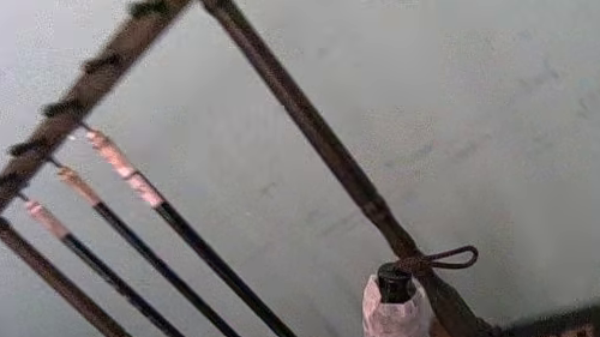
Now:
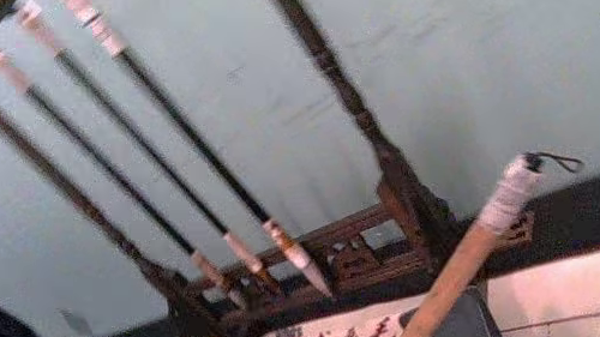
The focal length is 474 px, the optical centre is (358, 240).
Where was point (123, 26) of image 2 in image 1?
[156, 149]
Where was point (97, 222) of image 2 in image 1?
out of view
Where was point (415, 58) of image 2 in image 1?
[457, 173]
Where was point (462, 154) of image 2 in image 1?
[509, 263]
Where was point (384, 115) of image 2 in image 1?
[425, 227]
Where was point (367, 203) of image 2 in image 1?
hidden
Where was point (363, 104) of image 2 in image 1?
[414, 246]
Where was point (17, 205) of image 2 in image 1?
[48, 310]
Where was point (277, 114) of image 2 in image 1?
[312, 227]
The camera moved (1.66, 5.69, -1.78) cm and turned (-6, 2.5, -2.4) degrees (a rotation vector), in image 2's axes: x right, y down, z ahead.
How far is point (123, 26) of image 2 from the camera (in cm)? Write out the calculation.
Same point in image 1: (156, 149)
Lens distortion: small
Without the rotation = (156, 149) rotated by (6, -2.5, 2.4) degrees = (130, 85)
Shift in y = 85 − 26 = 59 px
Pixels from centre = 85 − 240 = -155 px
Depth = (focal length × move down − pixels from centre × move ahead) / shift = (474 × 5.69 − (-155) × (-1.78)) / 59 = (2697.06 − 275.9) / 59 = 2421.16 / 59 = 41.0 cm
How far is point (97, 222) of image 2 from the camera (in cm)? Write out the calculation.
Same point in image 1: out of view, so can't triangulate
Depth ≈ 38.5 cm
